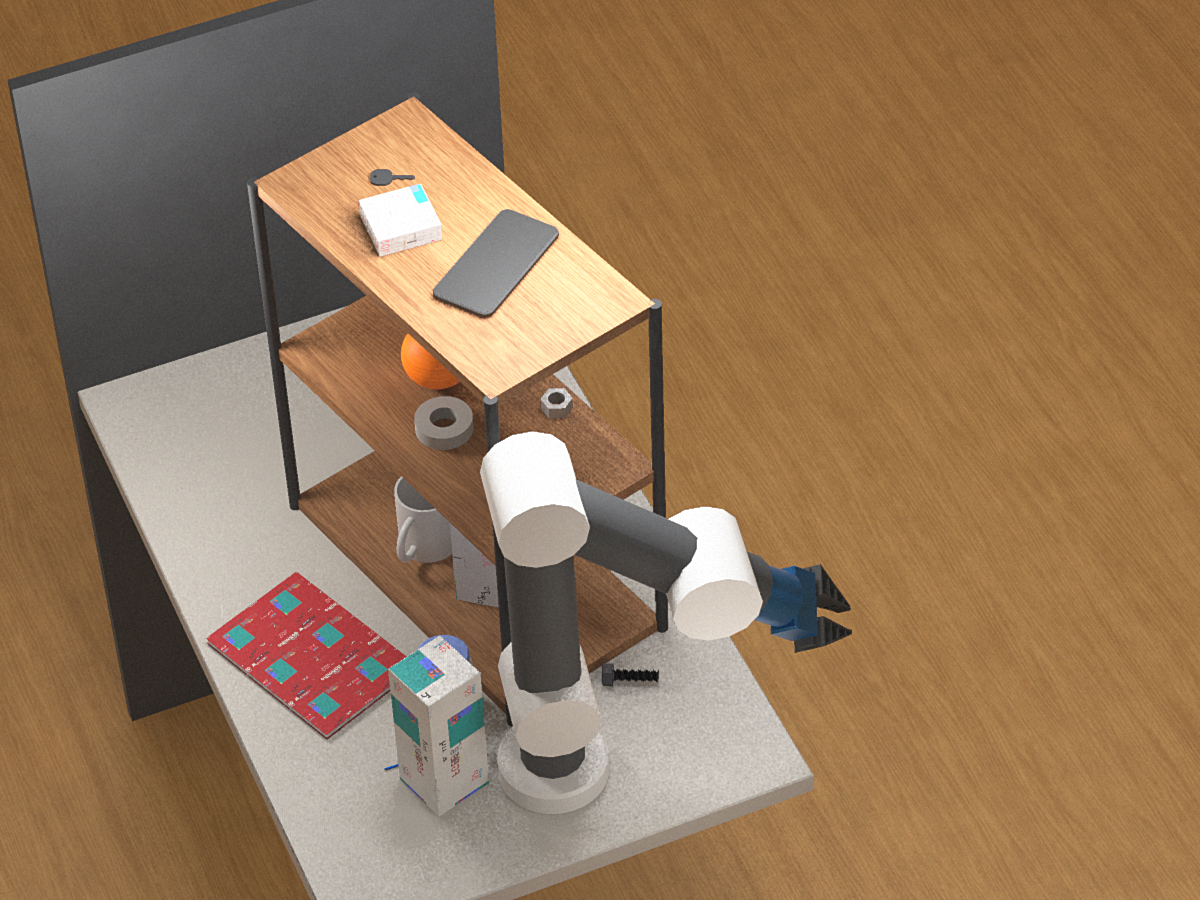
i need the depth for the surface at x=678, y=678
[A] 7.45 m
[B] 4.38 m
Answer:
[B]
From this vantage point, how far off is the phone located at x=495, y=263?
[A] 4.07 m
[B] 1.43 m
[C] 2.88 m
[D] 2.03 m
Answer:
[A]
Can you tell if the bolt located at x=626, y=675 is more than 10 m away from the camera?
[A] Yes
[B] No
Answer:
[B]
What's farther from the viewpoint: the surface at x=591, y=234 or the surface at x=291, y=486?
[A] the surface at x=291, y=486
[B] the surface at x=591, y=234
Answer:
[B]
Check: the box located at x=439, y=725 nearer than 2 m to camera?
[A] No
[B] Yes
Answer:
[A]
